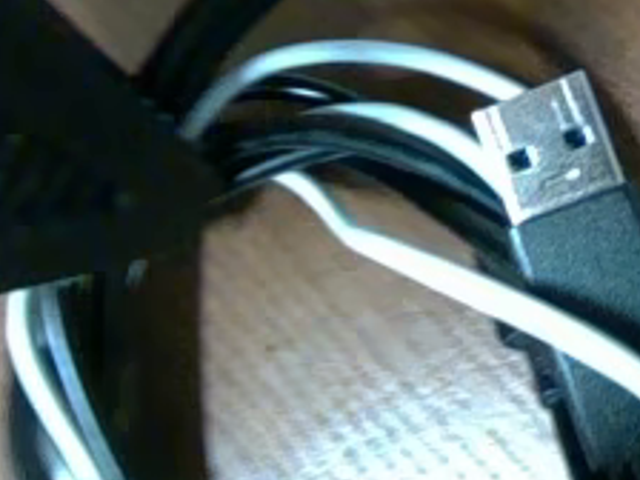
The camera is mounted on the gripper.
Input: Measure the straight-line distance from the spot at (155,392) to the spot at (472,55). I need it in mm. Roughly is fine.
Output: 73 millimeters.
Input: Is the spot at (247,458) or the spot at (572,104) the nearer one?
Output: The spot at (572,104).
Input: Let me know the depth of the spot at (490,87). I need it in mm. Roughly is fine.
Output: 126 millimeters.
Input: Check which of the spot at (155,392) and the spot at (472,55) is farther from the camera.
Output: The spot at (155,392).
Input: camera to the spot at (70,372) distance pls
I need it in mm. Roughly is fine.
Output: 143 millimeters.
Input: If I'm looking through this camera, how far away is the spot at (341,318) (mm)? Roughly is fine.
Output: 142 millimeters.
